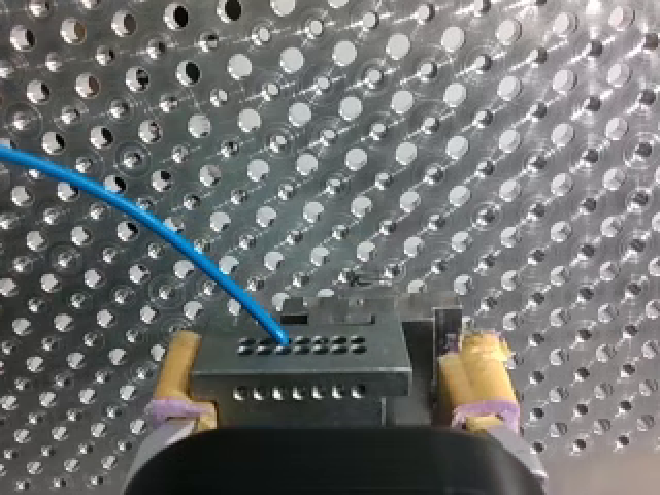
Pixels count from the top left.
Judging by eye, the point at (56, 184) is 26 centimetres from the camera.
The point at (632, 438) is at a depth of 29 centimetres.
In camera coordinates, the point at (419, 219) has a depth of 26 centimetres.
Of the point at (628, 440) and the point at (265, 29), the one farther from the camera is the point at (628, 440).
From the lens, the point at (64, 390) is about 30 centimetres away.
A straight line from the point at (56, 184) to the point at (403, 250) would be 15 centimetres long.
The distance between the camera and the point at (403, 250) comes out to 26 centimetres.
